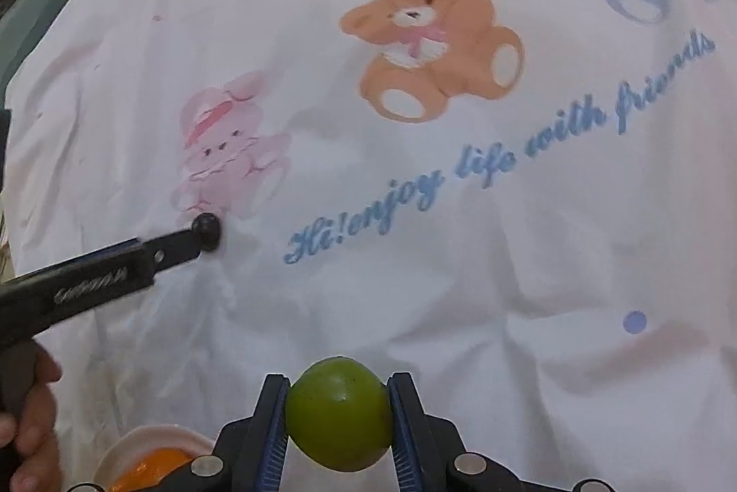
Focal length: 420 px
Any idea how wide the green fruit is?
approximately 32mm

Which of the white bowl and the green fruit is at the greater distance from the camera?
the white bowl

